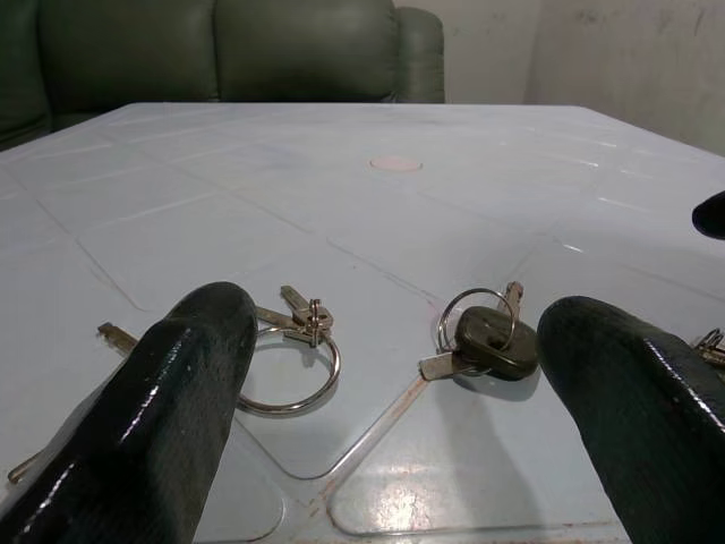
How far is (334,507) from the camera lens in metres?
0.126

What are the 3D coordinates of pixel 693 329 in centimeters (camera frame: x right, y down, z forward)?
(14.5, 2.8, 20.4)

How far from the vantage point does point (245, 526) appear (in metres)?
0.119

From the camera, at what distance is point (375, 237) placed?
0.941ft

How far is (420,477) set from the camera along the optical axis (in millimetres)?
135

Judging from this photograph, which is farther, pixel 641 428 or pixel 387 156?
pixel 387 156

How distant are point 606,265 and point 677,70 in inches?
38.59

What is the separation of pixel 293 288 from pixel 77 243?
142 millimetres

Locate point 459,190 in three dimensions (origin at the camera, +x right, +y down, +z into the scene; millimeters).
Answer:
(74, -62, 377)

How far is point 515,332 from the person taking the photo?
0.181 metres

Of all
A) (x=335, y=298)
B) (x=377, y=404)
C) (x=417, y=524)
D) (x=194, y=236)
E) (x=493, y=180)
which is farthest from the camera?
(x=493, y=180)

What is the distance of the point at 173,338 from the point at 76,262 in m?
0.215

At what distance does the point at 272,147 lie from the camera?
490 mm

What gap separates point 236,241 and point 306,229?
0.045m

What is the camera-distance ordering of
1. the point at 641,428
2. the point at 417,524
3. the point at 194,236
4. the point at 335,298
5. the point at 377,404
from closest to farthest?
the point at 641,428 < the point at 417,524 < the point at 377,404 < the point at 335,298 < the point at 194,236

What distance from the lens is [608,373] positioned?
0.077m

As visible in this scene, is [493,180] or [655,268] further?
[493,180]

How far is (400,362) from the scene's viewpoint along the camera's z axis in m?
0.180

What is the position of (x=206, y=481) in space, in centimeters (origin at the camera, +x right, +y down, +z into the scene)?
(-2.7, 3.6, 7.6)

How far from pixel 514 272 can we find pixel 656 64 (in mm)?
1084

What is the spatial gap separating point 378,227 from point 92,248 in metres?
0.170

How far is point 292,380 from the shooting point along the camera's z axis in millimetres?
169

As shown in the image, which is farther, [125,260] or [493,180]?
[493,180]
